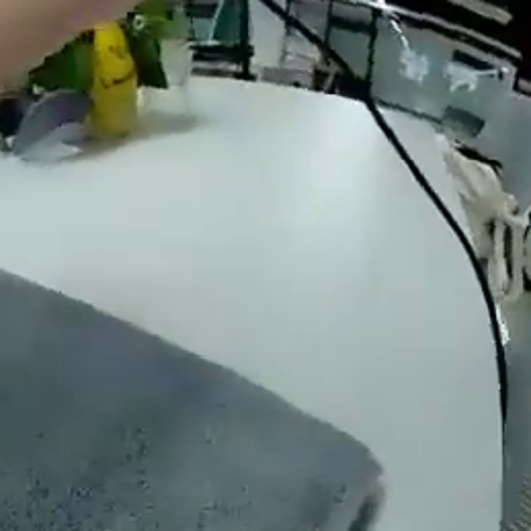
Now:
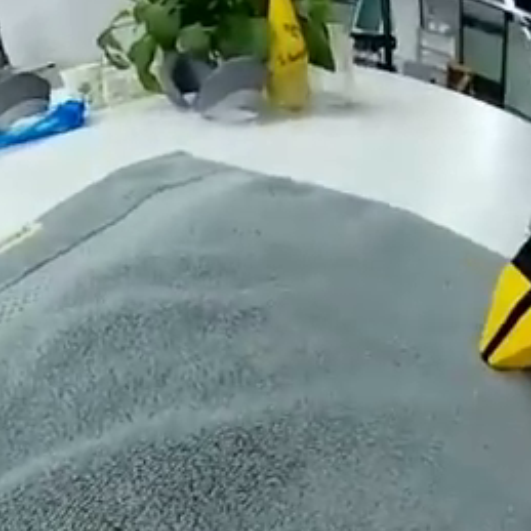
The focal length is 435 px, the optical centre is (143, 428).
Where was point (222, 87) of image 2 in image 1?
[42, 124]
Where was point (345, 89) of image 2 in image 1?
[180, 105]
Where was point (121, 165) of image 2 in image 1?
out of view
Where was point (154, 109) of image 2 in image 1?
out of view
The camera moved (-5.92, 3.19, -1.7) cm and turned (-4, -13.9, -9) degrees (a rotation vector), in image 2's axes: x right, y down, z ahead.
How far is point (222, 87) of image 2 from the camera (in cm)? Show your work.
In image 1: (42, 124)
Lens distortion: too large to triangulate
Depth by eye ~ 39.1 cm
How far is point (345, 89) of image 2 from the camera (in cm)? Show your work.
In image 1: (180, 105)
Lens distortion: too large to triangulate
Depth by eye ~ 49.6 cm
